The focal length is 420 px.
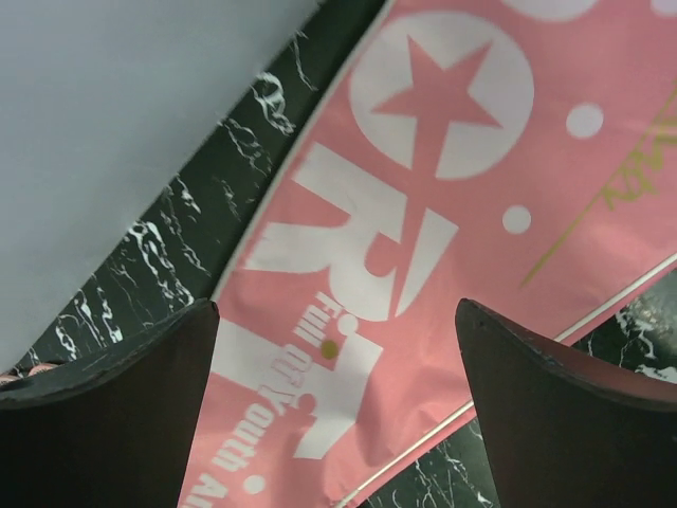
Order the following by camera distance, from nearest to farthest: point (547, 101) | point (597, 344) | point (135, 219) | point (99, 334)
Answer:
point (547, 101) < point (597, 344) < point (135, 219) < point (99, 334)

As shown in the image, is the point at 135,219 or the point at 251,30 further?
the point at 135,219

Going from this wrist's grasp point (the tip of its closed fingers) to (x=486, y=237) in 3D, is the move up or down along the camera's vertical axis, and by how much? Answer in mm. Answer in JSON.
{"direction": "up", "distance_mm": 33}

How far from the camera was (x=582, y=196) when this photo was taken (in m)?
0.242

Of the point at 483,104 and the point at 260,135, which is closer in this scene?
the point at 483,104

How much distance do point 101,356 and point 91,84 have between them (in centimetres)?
22.1

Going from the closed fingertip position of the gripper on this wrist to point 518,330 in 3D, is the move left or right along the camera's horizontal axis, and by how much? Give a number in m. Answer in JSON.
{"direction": "right", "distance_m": 0.049}

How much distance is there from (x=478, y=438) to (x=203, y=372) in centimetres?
26.0

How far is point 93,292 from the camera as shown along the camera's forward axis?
502mm

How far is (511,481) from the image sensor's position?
0.104 m

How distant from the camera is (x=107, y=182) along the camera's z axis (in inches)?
13.72

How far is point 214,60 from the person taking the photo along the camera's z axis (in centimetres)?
29.4

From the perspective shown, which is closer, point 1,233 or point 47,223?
point 1,233

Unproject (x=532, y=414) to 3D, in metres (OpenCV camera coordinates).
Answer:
(0.043, 0.035, 0.093)

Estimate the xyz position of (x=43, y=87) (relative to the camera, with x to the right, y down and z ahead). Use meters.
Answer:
(-0.168, -0.096, 0.230)

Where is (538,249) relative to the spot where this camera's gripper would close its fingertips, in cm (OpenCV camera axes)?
(12.4, -2.5, 10.7)

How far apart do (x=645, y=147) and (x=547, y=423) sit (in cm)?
20.9

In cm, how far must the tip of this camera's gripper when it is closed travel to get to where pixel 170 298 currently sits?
34.6

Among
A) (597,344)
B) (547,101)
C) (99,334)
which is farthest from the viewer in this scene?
(99,334)

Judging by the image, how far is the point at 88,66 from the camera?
235 mm

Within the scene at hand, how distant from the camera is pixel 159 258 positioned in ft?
1.435

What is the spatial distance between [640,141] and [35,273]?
1.690 ft

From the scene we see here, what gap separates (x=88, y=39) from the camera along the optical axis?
220mm

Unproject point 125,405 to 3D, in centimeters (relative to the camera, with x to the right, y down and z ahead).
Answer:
(-4.6, 3.1, 8.6)

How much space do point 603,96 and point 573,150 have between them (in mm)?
31

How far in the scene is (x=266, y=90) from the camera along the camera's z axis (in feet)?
1.116

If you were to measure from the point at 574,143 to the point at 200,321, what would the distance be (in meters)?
0.227
